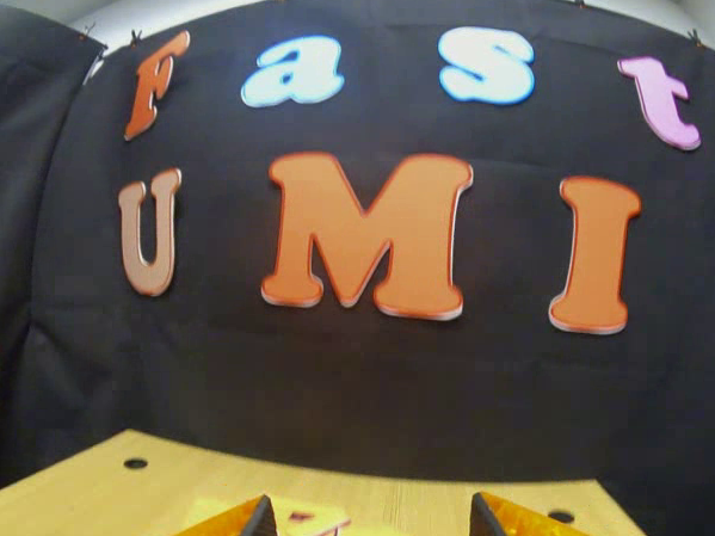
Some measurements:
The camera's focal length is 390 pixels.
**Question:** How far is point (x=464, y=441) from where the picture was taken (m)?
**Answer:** Roughly 0.593 metres.

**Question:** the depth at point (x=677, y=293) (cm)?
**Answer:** 52.4 centimetres from the camera.

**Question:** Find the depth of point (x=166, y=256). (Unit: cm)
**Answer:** 69.1 centimetres from the camera.

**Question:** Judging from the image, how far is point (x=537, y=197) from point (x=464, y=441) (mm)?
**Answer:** roughly 492 millimetres

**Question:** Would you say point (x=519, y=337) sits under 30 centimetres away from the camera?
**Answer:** no

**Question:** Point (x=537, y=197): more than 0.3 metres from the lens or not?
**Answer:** yes

